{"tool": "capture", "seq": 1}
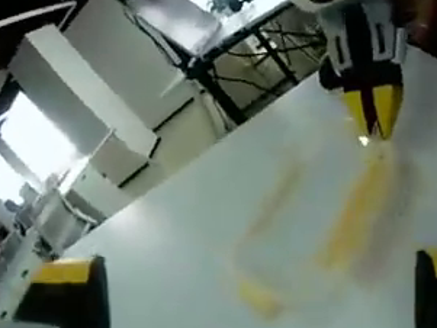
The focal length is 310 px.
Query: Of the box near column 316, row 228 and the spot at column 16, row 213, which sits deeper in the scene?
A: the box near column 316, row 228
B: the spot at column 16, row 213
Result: B
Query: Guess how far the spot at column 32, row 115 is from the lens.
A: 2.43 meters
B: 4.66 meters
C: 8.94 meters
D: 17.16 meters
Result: B
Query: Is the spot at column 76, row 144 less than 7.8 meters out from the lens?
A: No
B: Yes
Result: B
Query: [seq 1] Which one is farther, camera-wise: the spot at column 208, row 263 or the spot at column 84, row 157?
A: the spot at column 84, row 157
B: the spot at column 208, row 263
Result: A
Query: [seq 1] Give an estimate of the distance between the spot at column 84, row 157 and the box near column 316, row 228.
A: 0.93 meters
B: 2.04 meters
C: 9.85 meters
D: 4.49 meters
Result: D
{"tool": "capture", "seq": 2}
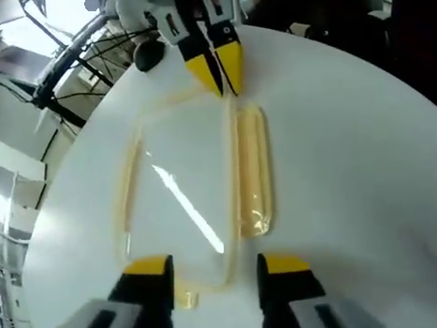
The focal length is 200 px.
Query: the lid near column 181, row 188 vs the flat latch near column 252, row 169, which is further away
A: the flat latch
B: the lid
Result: B
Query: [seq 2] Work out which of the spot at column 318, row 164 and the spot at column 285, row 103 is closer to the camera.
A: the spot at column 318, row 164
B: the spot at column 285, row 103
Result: A
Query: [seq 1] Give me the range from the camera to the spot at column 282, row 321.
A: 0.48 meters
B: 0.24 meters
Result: B
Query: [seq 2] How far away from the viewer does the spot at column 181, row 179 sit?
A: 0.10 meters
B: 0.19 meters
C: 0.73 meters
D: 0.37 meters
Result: B
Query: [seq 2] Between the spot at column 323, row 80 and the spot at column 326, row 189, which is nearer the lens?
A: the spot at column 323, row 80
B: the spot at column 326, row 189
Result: B
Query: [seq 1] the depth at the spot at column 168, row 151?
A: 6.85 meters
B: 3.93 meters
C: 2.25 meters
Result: B
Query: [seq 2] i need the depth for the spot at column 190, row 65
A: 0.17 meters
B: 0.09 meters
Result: A
